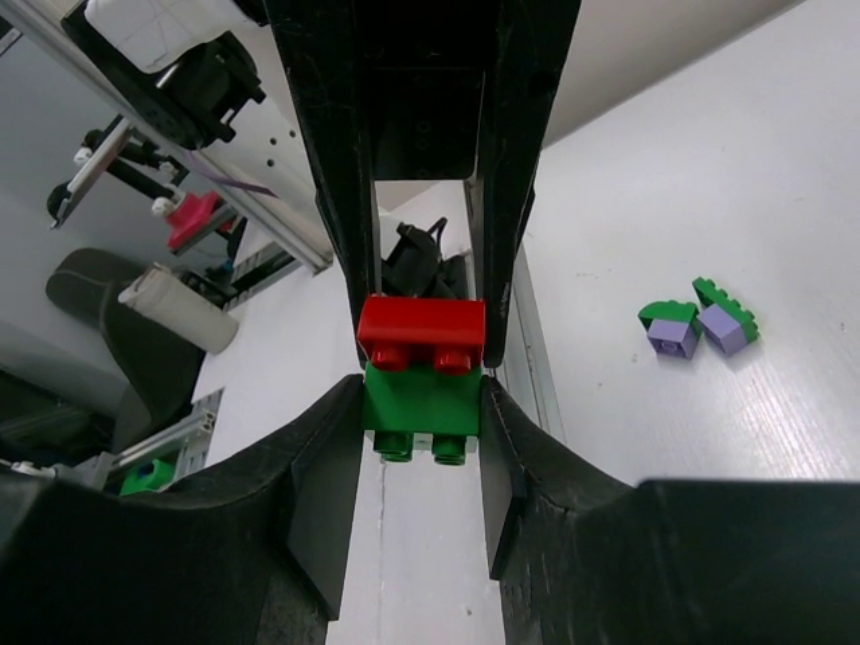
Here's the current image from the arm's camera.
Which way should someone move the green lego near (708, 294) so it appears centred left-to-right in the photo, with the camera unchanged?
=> left
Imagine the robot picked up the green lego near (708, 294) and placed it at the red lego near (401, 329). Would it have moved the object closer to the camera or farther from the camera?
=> closer
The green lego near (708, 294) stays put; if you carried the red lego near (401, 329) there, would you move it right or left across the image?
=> right
